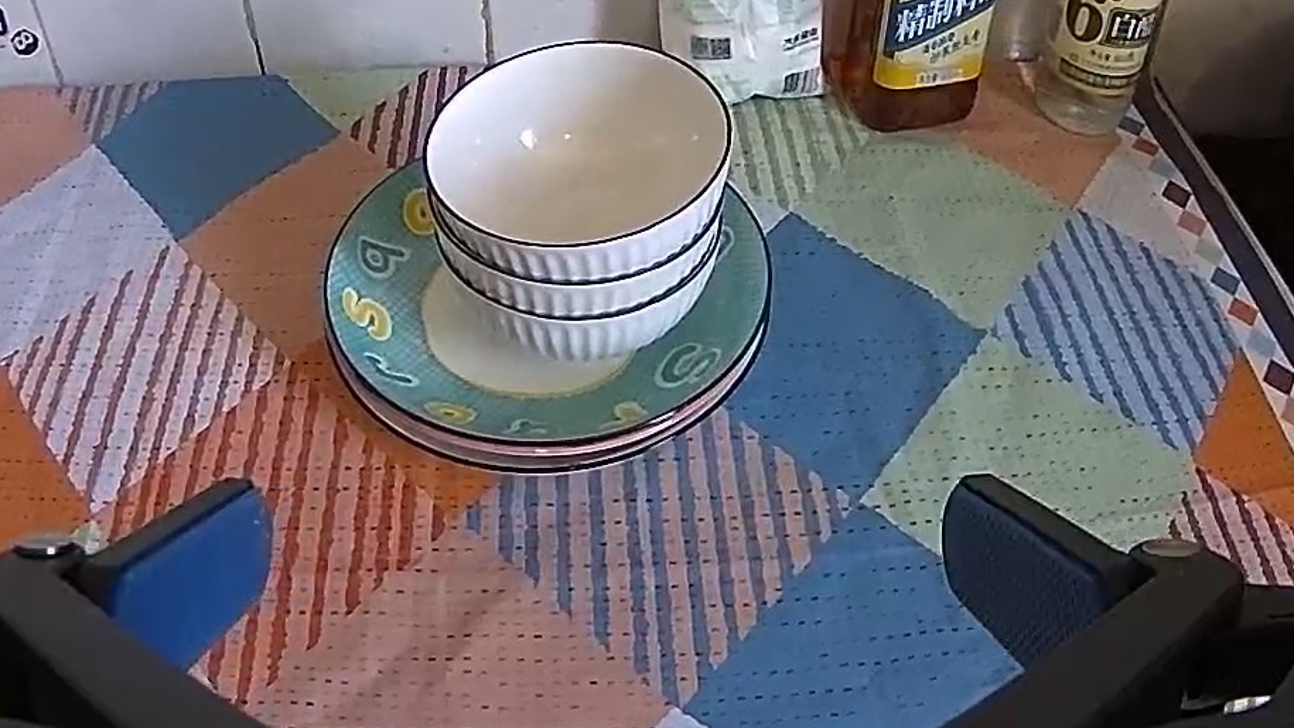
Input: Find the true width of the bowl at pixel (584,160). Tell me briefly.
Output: It's about 12.0 centimeters across.
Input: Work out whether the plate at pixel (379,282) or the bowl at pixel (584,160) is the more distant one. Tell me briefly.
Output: The plate is the farther one.
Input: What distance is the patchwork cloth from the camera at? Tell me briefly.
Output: Estimated at 52.6 centimeters.
